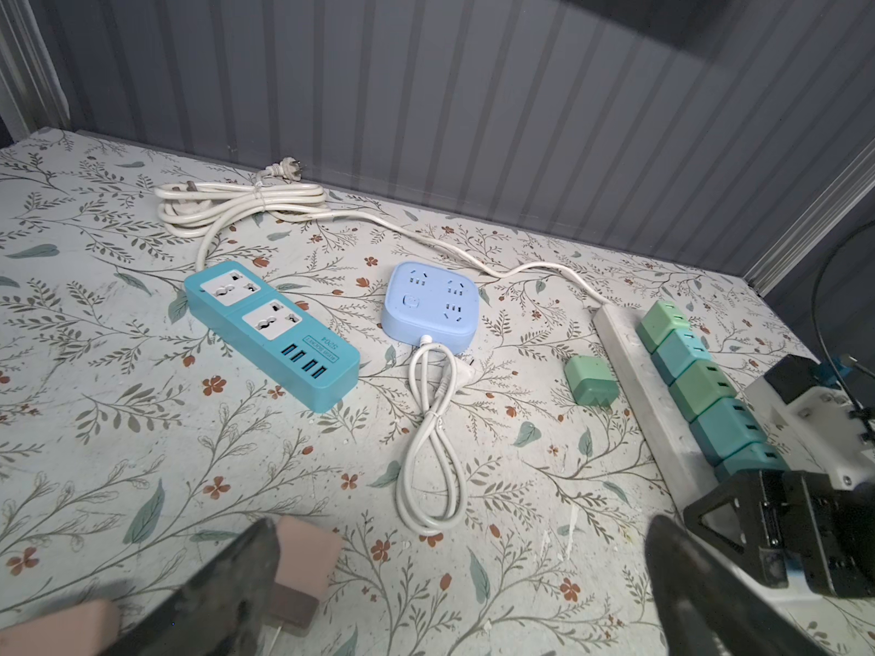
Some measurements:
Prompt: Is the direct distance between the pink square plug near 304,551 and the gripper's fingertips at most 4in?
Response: no

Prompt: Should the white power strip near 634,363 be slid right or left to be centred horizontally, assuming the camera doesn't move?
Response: left

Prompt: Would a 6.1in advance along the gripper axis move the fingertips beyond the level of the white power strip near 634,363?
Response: no

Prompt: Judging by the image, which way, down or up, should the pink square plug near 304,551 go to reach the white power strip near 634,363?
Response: up

